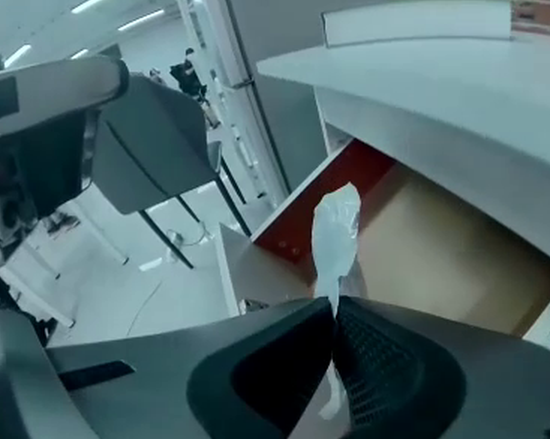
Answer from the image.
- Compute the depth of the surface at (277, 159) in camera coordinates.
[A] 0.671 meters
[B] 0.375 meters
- [A] 0.671 meters
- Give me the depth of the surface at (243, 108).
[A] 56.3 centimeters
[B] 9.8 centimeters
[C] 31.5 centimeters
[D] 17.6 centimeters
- [A] 56.3 centimeters
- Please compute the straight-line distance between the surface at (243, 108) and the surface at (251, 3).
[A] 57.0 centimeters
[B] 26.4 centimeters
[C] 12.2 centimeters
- [B] 26.4 centimeters
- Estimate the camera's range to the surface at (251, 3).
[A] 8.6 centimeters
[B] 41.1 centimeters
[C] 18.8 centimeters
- [B] 41.1 centimeters
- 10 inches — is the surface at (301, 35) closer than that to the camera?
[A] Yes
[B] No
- [B] No
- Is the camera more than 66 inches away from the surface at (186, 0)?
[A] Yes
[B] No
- [B] No
